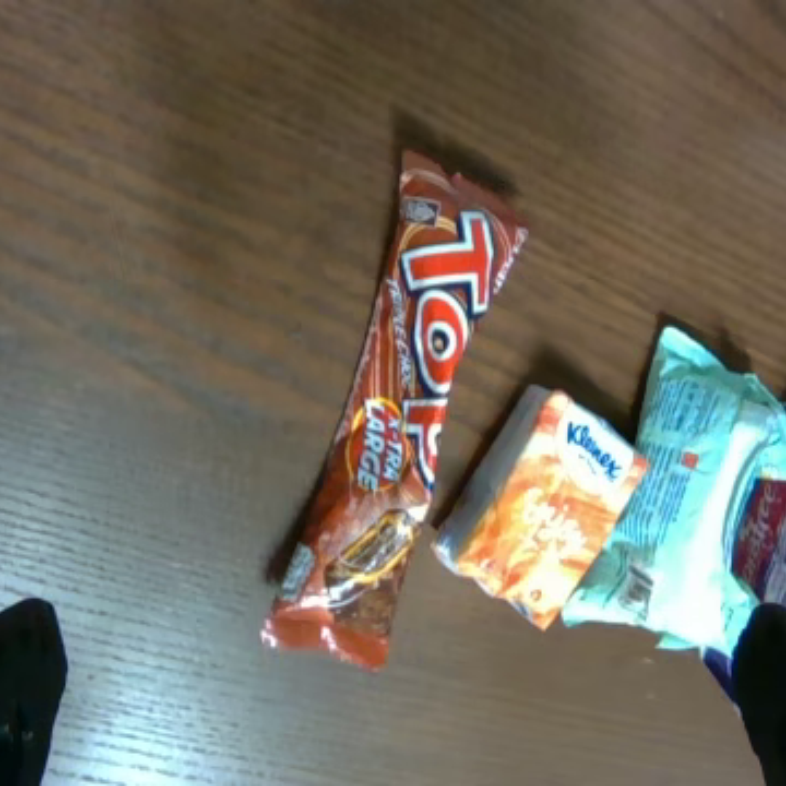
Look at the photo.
Query: Is the tool tip left of the orange packet at (546,494)? (Y/N)
Result: Y
Query: my fingertips and the red snack packet at (459,239), less than 300 mm apart? (Y/N)
Result: Y
Query: Project the fingertip-to-orange packet at (546,494) vector onto the approach axis: how long is it? Give it in millimeters. Digits only.
Result: 134
